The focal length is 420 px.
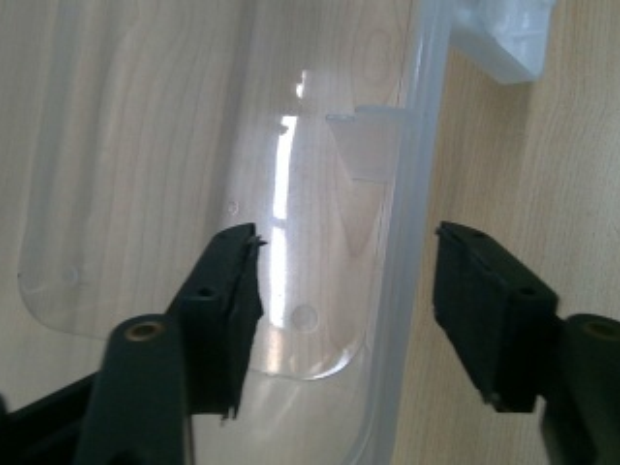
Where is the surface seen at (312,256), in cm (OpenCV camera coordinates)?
(0.1, 1.1, 19.2)

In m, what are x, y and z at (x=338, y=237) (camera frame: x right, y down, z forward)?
(0.013, 0.002, 0.190)

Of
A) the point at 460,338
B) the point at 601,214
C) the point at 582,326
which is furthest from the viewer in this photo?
the point at 601,214

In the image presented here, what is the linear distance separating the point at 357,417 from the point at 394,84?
151mm

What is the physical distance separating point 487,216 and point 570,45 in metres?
0.079

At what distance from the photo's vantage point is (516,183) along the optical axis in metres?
0.180

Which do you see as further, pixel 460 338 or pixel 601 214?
pixel 601 214

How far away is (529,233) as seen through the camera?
0.178 meters

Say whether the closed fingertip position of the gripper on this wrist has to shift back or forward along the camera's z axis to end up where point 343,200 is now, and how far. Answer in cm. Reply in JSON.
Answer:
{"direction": "forward", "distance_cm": 7.7}

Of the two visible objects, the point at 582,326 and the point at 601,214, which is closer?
the point at 582,326

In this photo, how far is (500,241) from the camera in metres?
0.181

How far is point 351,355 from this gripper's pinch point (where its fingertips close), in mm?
90

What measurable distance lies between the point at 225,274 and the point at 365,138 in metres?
0.126

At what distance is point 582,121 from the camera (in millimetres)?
176

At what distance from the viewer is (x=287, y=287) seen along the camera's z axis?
0.633 ft

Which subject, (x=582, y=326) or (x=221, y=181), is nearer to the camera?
(x=582, y=326)

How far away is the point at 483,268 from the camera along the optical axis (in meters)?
0.082

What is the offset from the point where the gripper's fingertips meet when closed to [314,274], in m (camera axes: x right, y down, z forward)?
(-0.006, 0.011, 0.078)

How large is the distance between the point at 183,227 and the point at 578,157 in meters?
0.176

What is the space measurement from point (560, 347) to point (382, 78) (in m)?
0.149

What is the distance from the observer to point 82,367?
0.670 ft

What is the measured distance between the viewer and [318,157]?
192 millimetres

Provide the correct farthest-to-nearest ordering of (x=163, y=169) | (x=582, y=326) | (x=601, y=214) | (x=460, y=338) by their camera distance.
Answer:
(x=163, y=169), (x=601, y=214), (x=460, y=338), (x=582, y=326)

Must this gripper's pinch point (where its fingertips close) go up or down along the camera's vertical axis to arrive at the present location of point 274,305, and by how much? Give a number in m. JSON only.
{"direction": "down", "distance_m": 0.026}

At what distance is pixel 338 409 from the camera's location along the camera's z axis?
0.622ft

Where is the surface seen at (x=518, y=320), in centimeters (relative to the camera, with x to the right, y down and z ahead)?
(3.6, 1.5, 7.2)

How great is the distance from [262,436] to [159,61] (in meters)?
0.186
